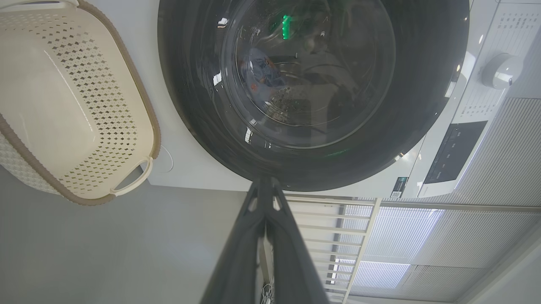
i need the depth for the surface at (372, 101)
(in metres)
0.380 metres
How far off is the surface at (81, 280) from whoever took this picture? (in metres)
0.407 metres
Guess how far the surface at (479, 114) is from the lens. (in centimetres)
35.5 centimetres
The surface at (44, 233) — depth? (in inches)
13.5 inches
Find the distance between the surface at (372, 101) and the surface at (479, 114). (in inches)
7.6 inches
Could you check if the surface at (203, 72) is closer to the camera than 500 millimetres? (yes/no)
Yes
